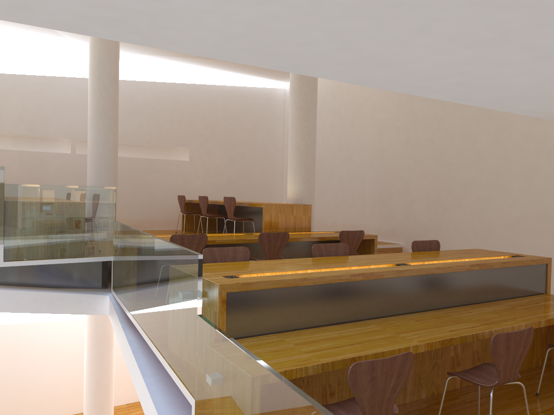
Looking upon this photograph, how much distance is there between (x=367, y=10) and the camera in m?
0.39

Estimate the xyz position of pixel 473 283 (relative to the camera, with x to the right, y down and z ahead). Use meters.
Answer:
(1.51, 0.58, 3.69)

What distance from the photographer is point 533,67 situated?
54 cm

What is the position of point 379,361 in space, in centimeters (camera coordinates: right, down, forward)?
(45, 68, 211)

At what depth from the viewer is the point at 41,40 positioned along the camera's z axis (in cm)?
807

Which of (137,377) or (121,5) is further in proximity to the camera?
(137,377)

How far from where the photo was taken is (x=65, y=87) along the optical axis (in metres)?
8.41

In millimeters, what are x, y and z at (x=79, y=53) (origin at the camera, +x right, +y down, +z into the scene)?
(-3551, -2764, 8615)

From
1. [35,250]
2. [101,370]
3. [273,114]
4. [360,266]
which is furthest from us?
[273,114]

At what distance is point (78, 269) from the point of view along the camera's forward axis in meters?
5.38

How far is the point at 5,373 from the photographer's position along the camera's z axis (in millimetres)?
8075

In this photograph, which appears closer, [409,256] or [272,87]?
[409,256]

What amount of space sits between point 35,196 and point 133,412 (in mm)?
5512

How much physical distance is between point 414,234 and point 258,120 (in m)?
4.52

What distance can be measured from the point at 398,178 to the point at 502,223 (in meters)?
1.96

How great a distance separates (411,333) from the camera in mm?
2850

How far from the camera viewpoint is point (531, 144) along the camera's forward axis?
5.84 meters

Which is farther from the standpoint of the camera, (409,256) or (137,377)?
(409,256)

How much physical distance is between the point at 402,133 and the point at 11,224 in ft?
18.5

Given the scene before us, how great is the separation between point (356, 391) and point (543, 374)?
264 centimetres

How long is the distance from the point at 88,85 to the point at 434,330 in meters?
6.06

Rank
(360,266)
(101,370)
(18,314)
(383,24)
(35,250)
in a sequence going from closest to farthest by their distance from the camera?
(383,24)
(360,266)
(35,250)
(101,370)
(18,314)

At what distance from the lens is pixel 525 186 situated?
5902 mm
